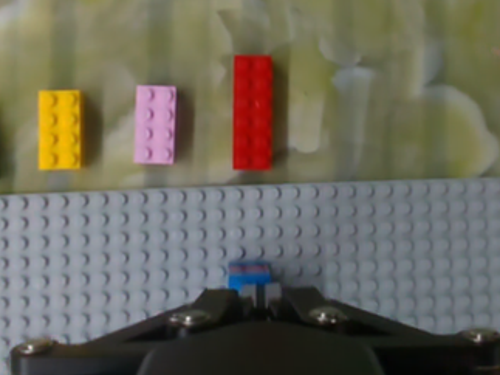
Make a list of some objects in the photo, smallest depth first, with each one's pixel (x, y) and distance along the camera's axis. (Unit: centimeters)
1. yellow lego brick: [61, 112], 27.8 cm
2. pink lego brick: [155, 106], 28.1 cm
3. red lego brick: [253, 76], 28.4 cm

